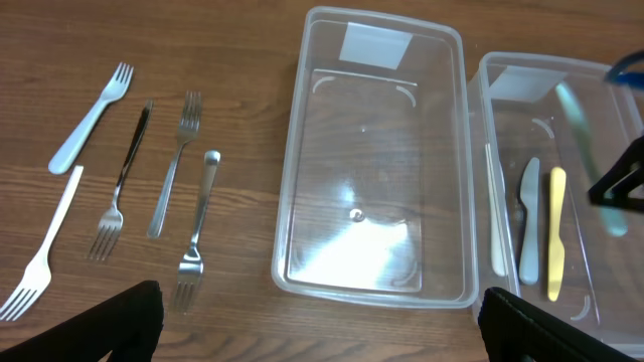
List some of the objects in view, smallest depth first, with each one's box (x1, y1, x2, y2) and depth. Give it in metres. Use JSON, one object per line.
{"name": "metal fork", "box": [0, 166, 84, 321], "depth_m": 0.334}
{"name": "metal fork", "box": [171, 150, 220, 314], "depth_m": 0.355}
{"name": "metal fork", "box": [88, 100, 153, 261], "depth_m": 0.363}
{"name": "white plastic knife", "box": [485, 143, 507, 277], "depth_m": 0.398}
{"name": "clear plastic bin", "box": [272, 7, 478, 308], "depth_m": 0.411}
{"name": "metal fork", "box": [147, 92, 201, 238], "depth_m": 0.412}
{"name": "metal fork", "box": [48, 62, 134, 174], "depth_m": 0.416}
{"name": "yellow knife", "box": [547, 167, 567, 302], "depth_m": 0.433}
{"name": "clear plastic bin", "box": [468, 52, 644, 357], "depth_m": 0.476}

